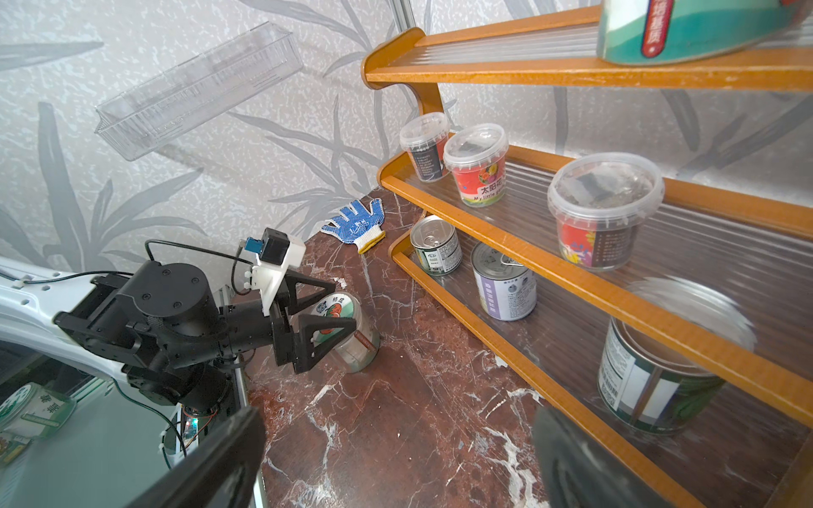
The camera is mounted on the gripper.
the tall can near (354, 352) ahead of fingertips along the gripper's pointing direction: 246 mm.
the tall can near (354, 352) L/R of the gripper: Left.
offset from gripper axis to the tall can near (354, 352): Left 65 mm, down 210 mm.
